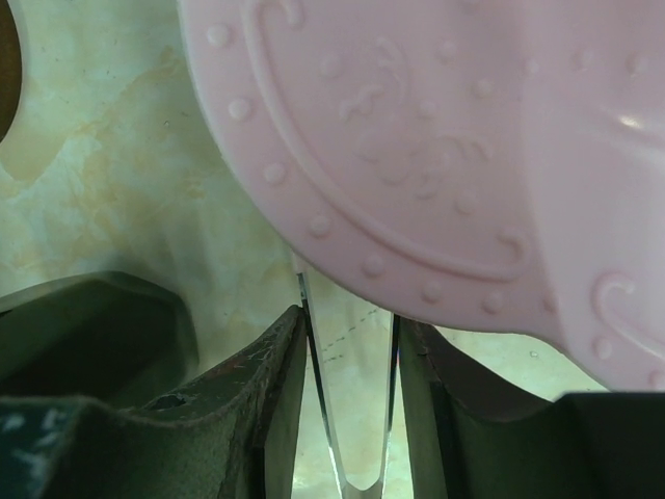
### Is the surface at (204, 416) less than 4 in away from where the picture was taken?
yes

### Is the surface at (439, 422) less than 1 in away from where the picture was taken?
no

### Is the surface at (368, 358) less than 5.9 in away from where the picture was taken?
no

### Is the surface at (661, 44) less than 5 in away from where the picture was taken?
yes

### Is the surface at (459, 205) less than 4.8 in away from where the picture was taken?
yes

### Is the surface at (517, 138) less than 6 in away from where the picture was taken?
yes

